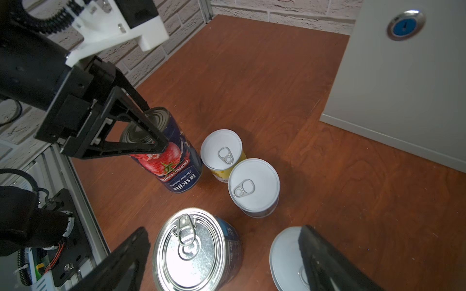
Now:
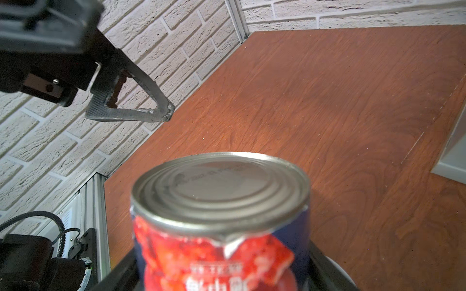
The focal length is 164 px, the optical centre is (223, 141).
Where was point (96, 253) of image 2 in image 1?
[75, 207]
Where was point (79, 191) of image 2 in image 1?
[34, 161]
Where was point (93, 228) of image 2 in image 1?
[66, 189]
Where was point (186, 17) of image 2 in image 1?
out of view
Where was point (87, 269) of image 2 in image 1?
[69, 218]
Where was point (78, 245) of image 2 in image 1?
[52, 204]
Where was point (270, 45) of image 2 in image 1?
[232, 30]
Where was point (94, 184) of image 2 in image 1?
[55, 153]
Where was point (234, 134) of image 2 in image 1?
[203, 102]
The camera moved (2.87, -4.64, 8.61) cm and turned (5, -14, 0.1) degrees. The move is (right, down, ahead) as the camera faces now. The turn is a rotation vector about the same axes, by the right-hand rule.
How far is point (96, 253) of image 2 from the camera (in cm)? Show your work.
In image 1: (75, 207)
Lens distortion: small, but non-square pixels can throw off triangulation
Depth ≈ 34.3 cm
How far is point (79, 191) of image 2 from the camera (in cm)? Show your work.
In image 1: (34, 161)
Lens distortion: small
With the camera's turn undone = (34, 161) rotated by (-5, 14, -0.1) degrees = (106, 170)
Shift in x = 106 - 79 = 27 px
Pixels from centre = 106 - 223 = -117 px
Depth = (focal length × move right - pixels from centre × move ahead) / shift = (164 × 2.87 - (-117) × 8.61) / 27 = (470.68 - (-1007.37)) / 27 = 1478.05 / 27 = 54.7 cm
